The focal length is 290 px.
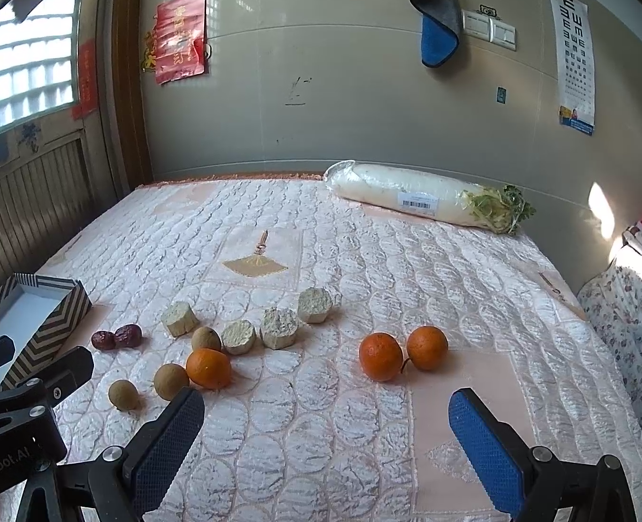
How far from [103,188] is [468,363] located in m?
0.885

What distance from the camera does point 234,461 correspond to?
14.1cm

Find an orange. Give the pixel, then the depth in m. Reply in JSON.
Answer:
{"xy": [208, 367], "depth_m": 0.175}

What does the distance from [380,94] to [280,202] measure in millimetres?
448

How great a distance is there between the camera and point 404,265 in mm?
324

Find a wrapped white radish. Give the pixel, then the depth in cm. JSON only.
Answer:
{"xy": [423, 199], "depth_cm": 41.0}

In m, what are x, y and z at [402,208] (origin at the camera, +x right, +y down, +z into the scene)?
(0.124, -0.084, 0.435)

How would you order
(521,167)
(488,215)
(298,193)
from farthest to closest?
(521,167)
(298,193)
(488,215)

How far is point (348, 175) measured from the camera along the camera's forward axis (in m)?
0.452

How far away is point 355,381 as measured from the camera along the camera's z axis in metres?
0.196

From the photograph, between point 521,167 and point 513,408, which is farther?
point 521,167

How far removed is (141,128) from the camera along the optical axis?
70.8 cm

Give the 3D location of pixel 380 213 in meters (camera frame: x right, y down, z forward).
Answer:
(0.089, -0.073, 0.437)

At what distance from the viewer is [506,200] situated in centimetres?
37.0

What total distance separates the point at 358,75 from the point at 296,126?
0.218 m

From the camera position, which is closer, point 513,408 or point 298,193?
point 513,408

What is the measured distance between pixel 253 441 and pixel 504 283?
1.006 feet

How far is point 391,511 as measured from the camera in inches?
4.53

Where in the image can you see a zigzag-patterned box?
[51, 325]

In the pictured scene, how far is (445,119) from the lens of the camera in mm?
683
